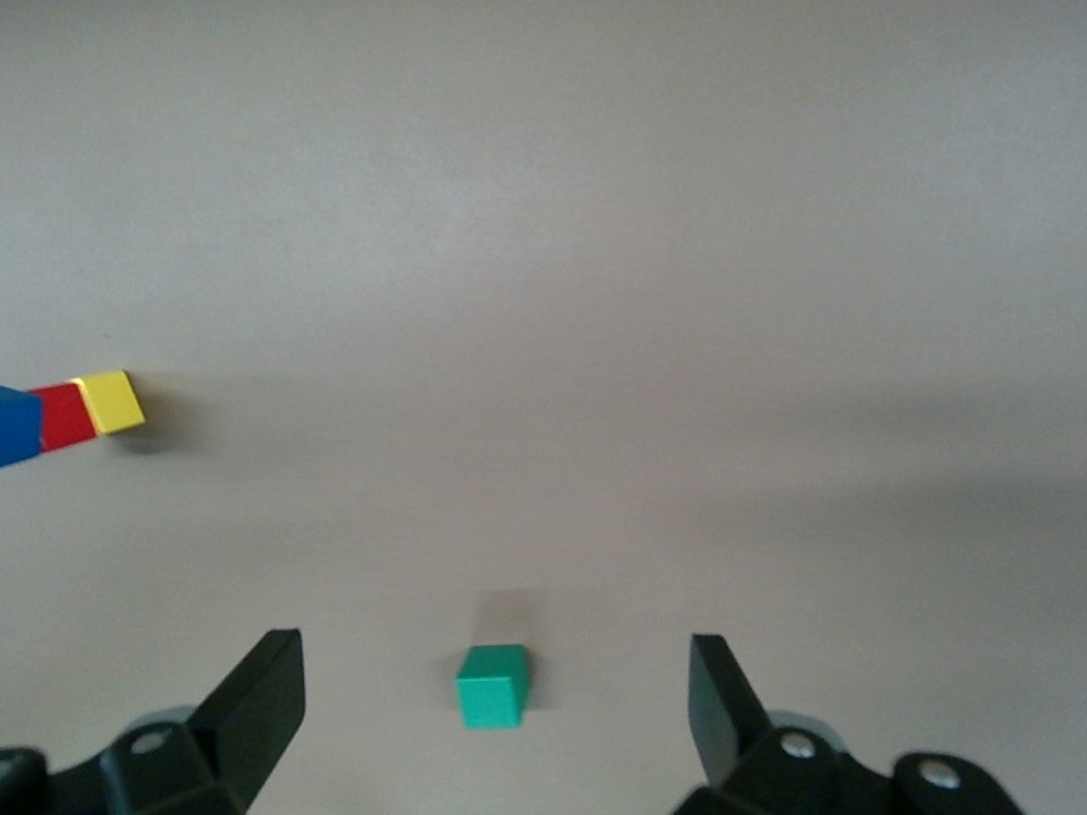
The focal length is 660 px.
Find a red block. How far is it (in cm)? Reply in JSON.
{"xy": [65, 420], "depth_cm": 51.9}
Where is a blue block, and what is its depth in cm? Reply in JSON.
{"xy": [21, 408], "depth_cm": 48.3}
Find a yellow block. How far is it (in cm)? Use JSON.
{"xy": [114, 411], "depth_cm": 56.3}
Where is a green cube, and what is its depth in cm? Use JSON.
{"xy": [493, 680], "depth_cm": 53.9}
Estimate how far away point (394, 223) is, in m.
0.52
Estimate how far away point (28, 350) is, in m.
0.60
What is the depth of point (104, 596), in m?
0.64
